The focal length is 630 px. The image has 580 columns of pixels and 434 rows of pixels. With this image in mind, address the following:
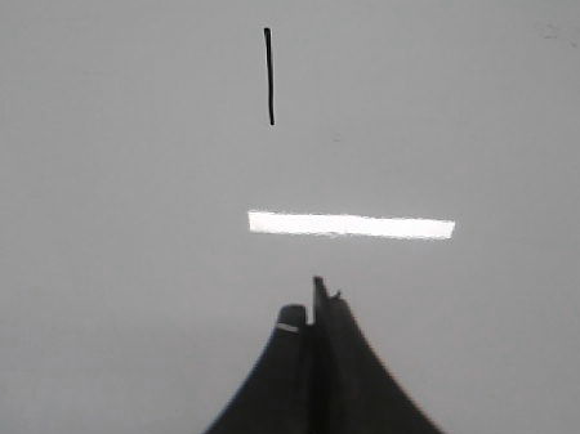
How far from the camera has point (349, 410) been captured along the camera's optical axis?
80mm

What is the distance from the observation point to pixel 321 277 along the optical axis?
0.37m

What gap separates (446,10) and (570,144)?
10.9 centimetres

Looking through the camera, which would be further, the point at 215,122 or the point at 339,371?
the point at 215,122

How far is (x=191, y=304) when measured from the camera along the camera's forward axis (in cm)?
36.6

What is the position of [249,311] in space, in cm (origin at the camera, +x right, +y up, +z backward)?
(-2.3, -5.3, -36.6)

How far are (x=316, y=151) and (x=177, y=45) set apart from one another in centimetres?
10.5

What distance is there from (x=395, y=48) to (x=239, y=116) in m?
0.10

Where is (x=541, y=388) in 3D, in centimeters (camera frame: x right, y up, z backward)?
(14.1, -9.5, -36.1)

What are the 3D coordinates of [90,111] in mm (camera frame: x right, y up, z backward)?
(-117, 62, -375)

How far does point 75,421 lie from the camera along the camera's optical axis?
0.36 meters

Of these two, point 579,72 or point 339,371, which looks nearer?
point 339,371

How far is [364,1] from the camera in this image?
1.242 feet

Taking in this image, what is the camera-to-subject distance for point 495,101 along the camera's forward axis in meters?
0.37

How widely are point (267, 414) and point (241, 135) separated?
0.30 m

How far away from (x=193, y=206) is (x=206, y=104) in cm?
6.1

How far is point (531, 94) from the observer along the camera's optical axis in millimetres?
374

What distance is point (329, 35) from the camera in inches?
14.86

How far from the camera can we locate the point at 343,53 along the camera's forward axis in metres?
0.38

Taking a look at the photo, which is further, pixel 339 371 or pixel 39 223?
pixel 39 223

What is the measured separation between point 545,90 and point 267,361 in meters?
0.34
